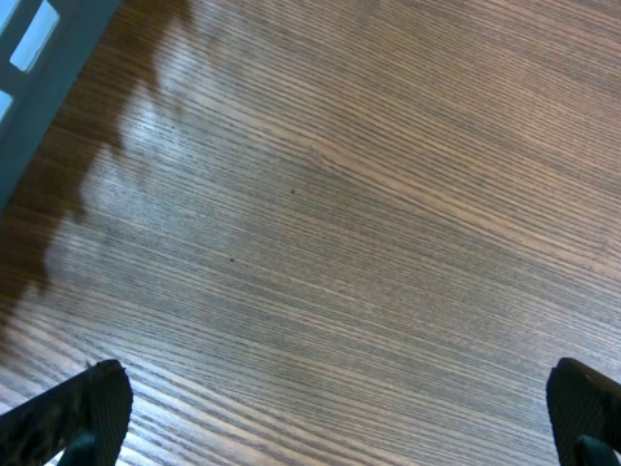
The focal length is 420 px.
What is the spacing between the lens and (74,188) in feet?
0.695

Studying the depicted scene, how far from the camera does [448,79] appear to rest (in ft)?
0.714

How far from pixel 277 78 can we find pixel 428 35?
0.084 metres

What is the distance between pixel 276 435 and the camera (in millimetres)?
206

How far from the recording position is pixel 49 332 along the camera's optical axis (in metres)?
0.208

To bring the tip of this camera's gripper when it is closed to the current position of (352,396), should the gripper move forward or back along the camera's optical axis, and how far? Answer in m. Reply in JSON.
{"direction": "forward", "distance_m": 0.112}

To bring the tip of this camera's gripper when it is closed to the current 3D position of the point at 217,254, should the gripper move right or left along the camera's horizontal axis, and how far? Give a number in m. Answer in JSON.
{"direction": "left", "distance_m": 0.051}

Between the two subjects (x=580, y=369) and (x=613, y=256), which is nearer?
(x=580, y=369)

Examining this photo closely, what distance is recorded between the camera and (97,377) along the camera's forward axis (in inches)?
3.41

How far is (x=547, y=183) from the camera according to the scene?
21.5cm

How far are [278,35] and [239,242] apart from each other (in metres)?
0.108

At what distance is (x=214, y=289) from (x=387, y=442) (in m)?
0.115

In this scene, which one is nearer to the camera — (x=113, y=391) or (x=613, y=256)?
(x=113, y=391)

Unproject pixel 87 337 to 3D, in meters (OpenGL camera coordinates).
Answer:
(-0.106, -0.050, -0.208)

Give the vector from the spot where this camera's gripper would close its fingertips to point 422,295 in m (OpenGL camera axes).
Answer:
(0.051, 0.002, -0.115)

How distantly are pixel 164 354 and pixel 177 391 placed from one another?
0.063 feet

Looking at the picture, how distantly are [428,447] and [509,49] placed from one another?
0.699ft

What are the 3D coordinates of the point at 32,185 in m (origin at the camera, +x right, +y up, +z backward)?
(-0.133, 0.023, -0.211)

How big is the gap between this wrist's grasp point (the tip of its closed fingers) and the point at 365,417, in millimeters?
127

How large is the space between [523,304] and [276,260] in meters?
0.130

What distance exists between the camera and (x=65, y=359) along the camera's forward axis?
20.7 centimetres

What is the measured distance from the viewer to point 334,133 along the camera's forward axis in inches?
8.47

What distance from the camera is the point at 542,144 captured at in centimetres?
21.6

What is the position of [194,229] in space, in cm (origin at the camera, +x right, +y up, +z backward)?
(-5.6, 0.2, -21.1)
